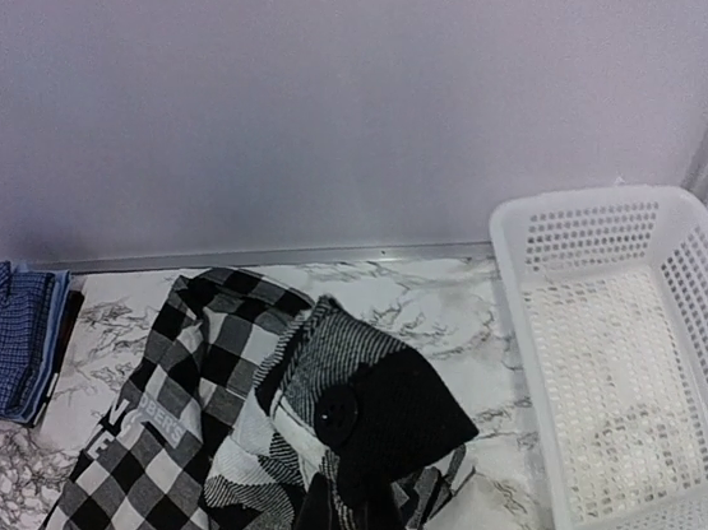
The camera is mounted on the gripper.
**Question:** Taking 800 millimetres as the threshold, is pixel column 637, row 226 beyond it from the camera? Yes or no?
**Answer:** no

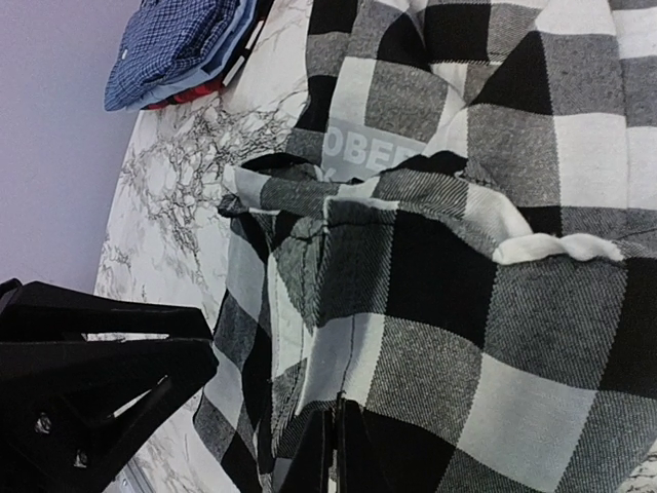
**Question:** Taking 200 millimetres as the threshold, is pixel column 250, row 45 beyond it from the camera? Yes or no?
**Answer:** yes

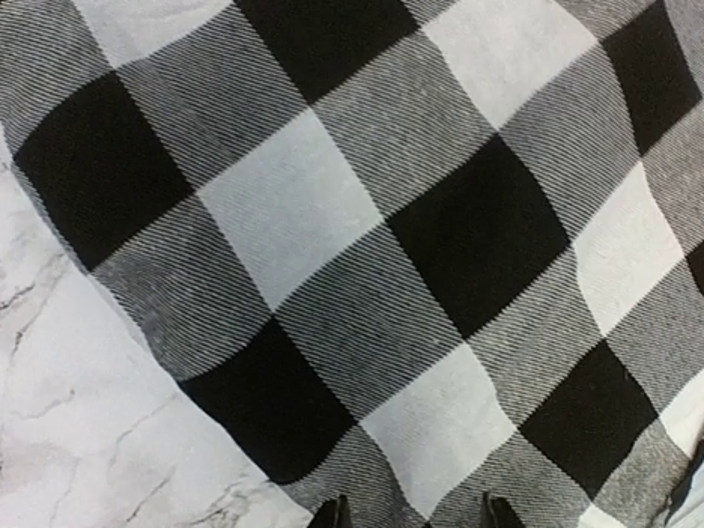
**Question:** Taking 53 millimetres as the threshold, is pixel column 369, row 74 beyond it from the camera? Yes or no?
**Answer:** yes

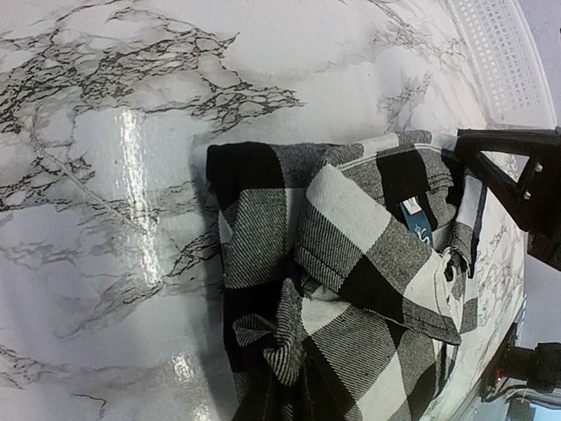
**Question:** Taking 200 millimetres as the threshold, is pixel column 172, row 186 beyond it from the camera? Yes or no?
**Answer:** no

